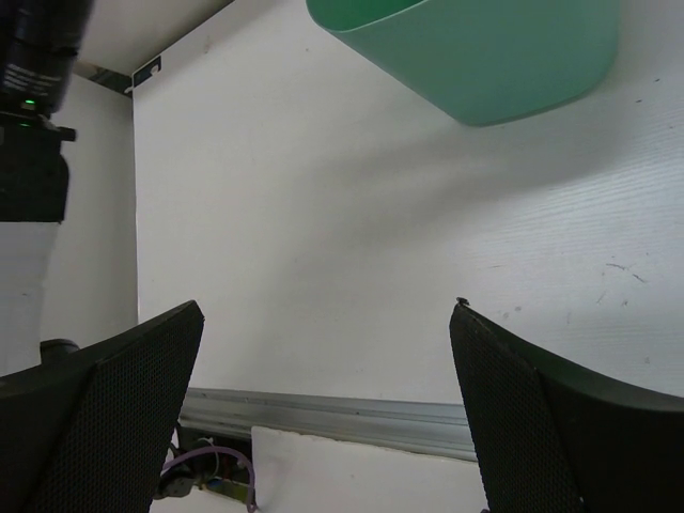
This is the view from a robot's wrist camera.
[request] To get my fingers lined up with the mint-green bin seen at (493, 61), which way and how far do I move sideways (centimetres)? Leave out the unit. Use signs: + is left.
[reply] -12.6
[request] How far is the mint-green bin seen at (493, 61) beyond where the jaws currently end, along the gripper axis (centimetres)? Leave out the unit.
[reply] 25.6
